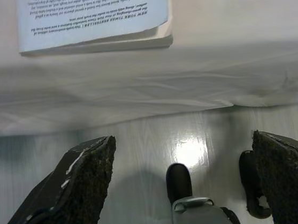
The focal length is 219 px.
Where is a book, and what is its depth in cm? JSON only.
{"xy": [92, 18], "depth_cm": 20.3}
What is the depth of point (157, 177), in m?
0.634
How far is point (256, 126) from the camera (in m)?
0.651
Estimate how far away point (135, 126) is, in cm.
64.9
